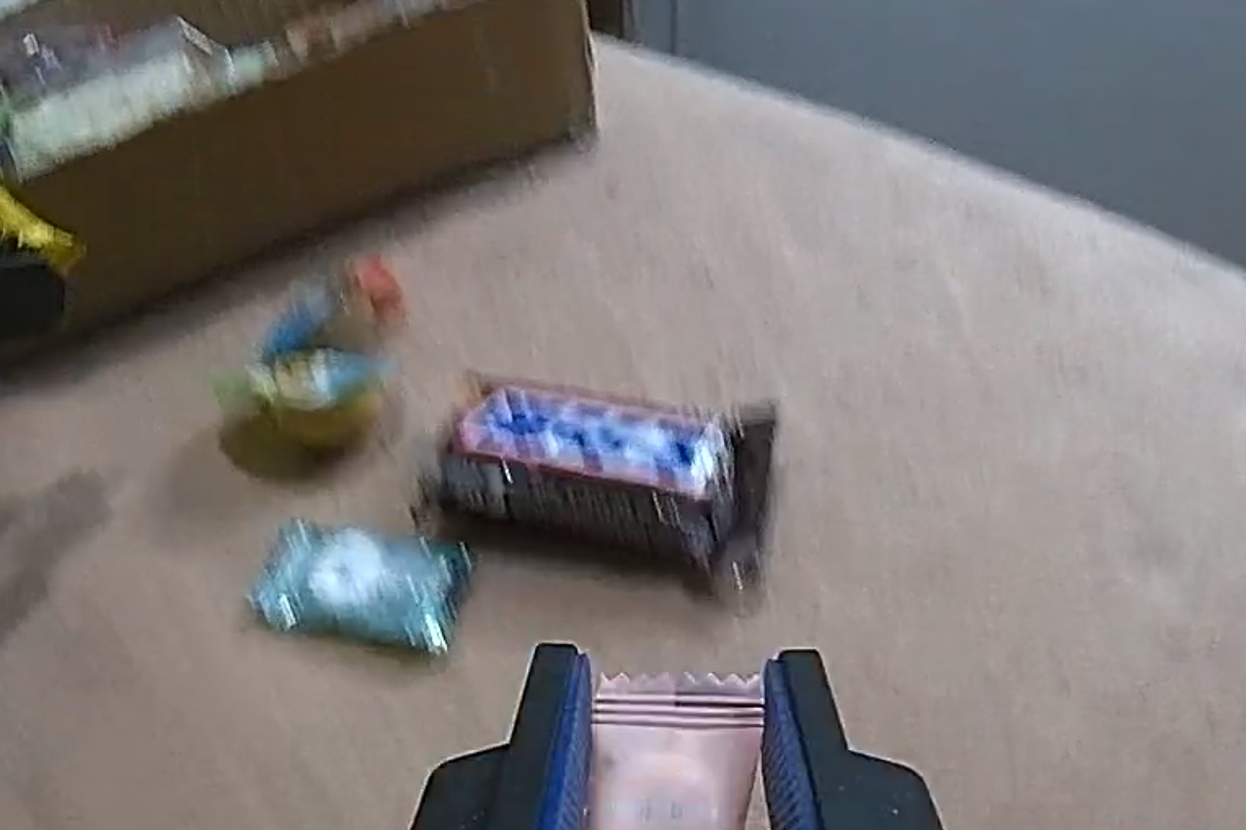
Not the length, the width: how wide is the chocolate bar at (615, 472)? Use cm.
~3.2 cm.
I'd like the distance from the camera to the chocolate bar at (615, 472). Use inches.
~8.2 in.
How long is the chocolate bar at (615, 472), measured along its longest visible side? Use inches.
~2.8 in.
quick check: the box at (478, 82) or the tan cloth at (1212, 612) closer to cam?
The tan cloth.
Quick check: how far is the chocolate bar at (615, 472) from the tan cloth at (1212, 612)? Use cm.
~13.5 cm.
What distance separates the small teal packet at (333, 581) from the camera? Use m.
~0.211 m.
